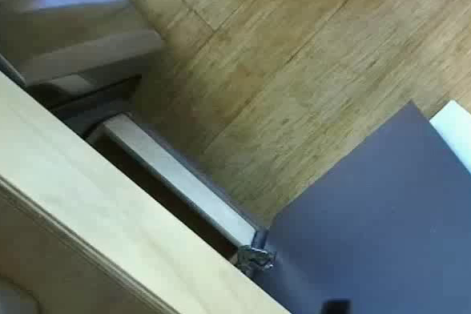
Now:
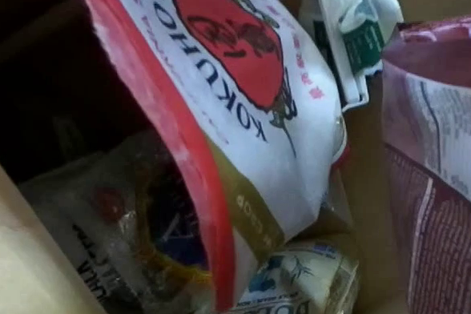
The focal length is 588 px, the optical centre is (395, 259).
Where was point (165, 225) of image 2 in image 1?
out of view
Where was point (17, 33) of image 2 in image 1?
out of view
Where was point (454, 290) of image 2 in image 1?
out of view
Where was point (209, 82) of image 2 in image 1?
out of view
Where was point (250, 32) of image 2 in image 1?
out of view
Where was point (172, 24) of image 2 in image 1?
out of view
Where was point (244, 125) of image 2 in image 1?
out of view
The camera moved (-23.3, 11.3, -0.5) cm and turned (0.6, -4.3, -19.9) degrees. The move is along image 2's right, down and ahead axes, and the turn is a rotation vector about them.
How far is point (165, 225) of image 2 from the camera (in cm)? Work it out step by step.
Match in image 1: out of view, so can't triangulate
Depth ≈ 43.9 cm
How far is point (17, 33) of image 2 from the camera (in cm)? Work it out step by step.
Match in image 1: out of view, so can't triangulate
Depth ≈ 41.2 cm
